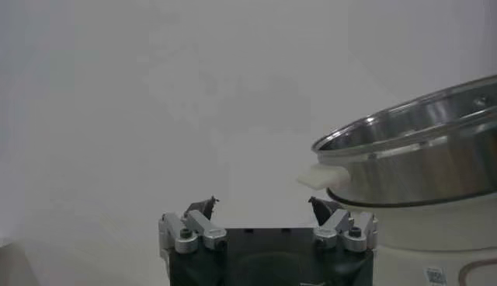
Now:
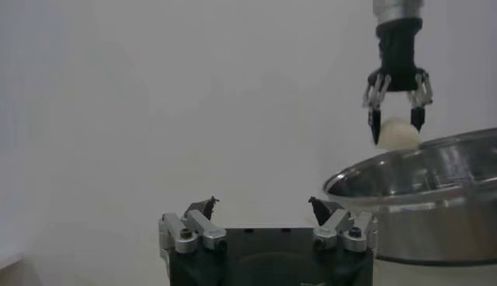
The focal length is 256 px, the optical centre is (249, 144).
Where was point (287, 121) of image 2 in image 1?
[274, 90]
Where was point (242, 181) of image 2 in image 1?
[231, 153]
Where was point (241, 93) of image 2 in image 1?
[225, 63]
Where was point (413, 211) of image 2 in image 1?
[400, 155]
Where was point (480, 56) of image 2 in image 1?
[464, 16]
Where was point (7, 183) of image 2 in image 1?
out of view
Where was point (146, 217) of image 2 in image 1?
[136, 195]
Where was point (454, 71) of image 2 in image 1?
[439, 32]
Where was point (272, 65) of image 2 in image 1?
[255, 33]
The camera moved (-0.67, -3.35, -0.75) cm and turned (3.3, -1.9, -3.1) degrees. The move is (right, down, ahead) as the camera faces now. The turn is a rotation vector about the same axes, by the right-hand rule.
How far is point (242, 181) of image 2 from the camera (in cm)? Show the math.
Same point in image 1: (231, 153)
Lens distortion: small
Corrected for the turn = (231, 153) rotated by (-3.3, 1.9, 3.1) degrees = (239, 167)
Parallax in y = 167 - 181 = -14 px
Pixels from centre = 167 - 144 = 23 px
Depth = (focal length * move down - pixels from centre * move ahead) / parallax = (256 * (-3.35) - 23 * (-0.75)) / (-14) = (-857.6 - (-17.25)) / (-14) = -840.35 / (-14) = 60.0 cm
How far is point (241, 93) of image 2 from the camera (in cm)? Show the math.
Same point in image 1: (225, 63)
Lens distortion: small
Corrected for the turn = (225, 63) rotated by (-3.3, 1.9, 3.1) degrees = (238, 78)
Parallax in y = 78 - 93 = -15 px
Pixels from centre = 78 - 144 = -66 px
Depth = (focal length * move down - pixels from centre * move ahead) / parallax = (256 * (-3.35) - (-66) * (-0.75)) / (-15) = (-857.6 - 49.5) / (-15) = -907.1 / (-15) = 60.5 cm
